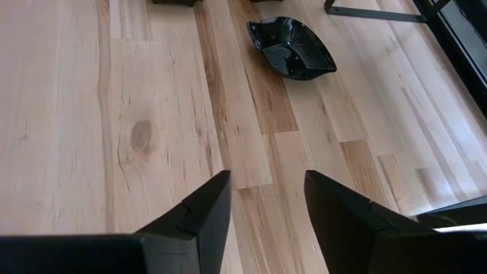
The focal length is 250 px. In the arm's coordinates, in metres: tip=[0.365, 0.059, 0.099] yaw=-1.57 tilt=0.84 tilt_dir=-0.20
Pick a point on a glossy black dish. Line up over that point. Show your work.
Glossy black dish: at (294, 52)
Going straight down, the gripper lands at: (231, 217)
Error right in the picture ≈ 0.062 m
Error up in the picture ≈ 0.179 m
Picture right, in the arm's axes = (cos(yaw), sin(yaw)) = (cos(-1.57), sin(-1.57)) = (0.001, -1.000)
Picture up, in the arm's axes = (-sin(yaw), cos(yaw)) = (1.000, 0.001)
Move = error right * picture right + error up * picture up = 0.062 * (0.001, -1.000) + 0.179 * (1.000, 0.001) = (0.179, -0.062) m
Goal = tip + move = (0.365, 0.059) + (0.179, -0.062) = (0.544, -0.003) m
Length of the move = sqrt(0.179^2 + (-0.062)^2) = 0.189 m
Lined up to begin with (within 0.02 m)? 0.189 >= 0.02, so no
